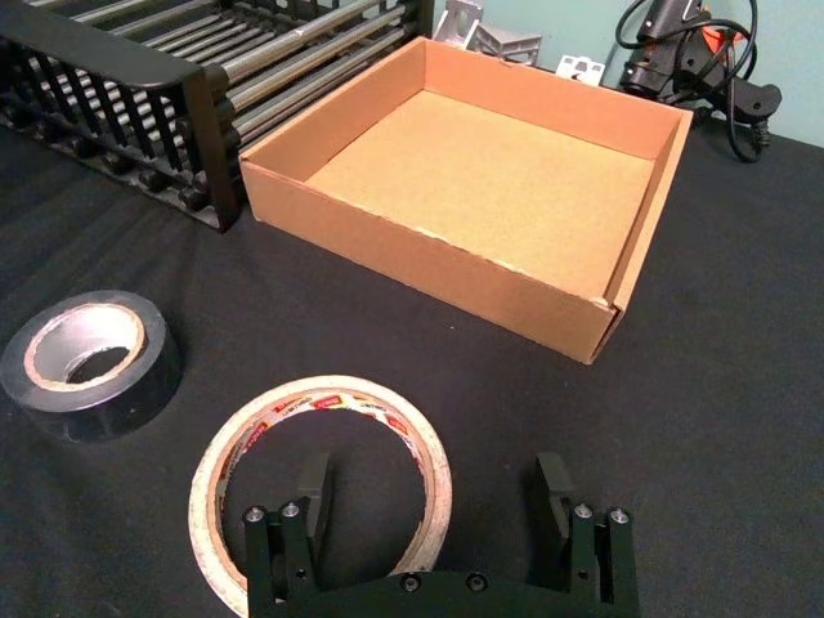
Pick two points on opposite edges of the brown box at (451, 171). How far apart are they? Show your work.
Real size: about 20.2 cm
Edge pixels: (297, 116), (651, 242)
Apparent size = sqrt((651 - 297)^2 + (242 - 116)^2) = 376 px
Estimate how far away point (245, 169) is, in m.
0.263
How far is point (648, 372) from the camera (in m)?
0.233
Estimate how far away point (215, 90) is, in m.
0.240
